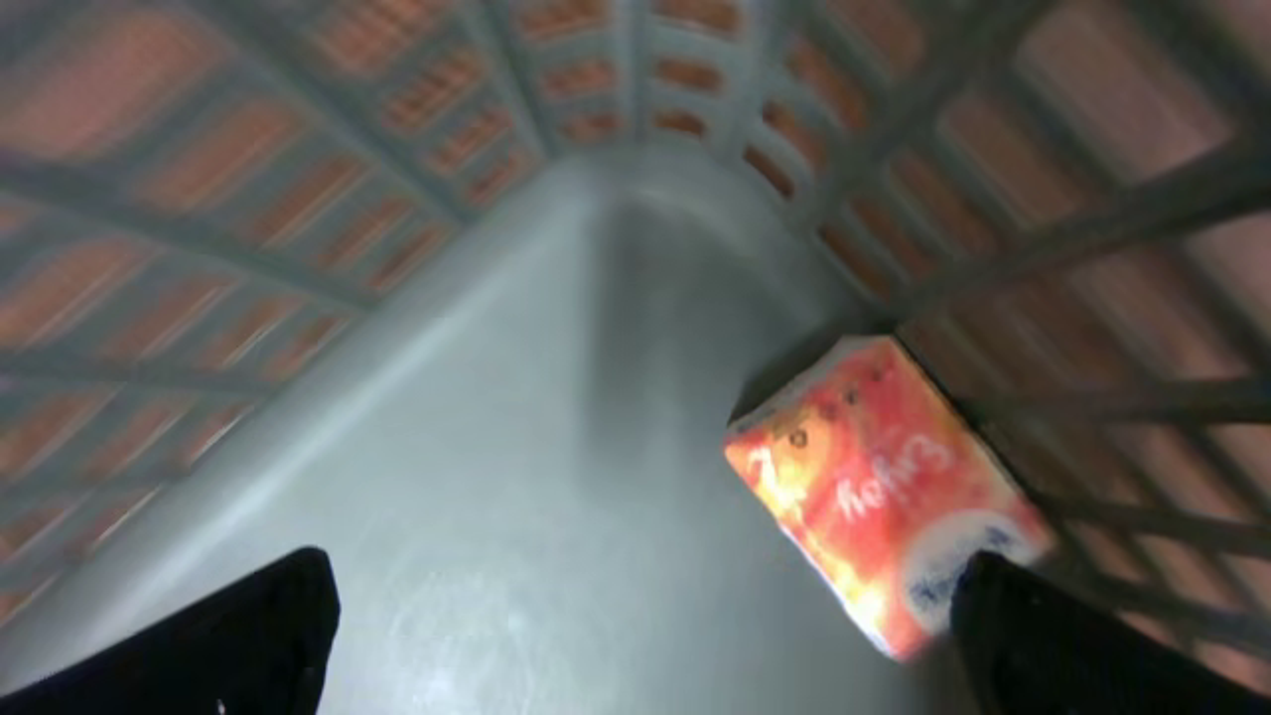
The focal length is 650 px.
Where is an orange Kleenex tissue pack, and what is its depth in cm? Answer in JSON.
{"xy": [880, 485], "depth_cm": 17.1}
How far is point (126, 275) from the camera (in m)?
0.116
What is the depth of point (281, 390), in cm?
19.0
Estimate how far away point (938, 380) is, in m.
0.183
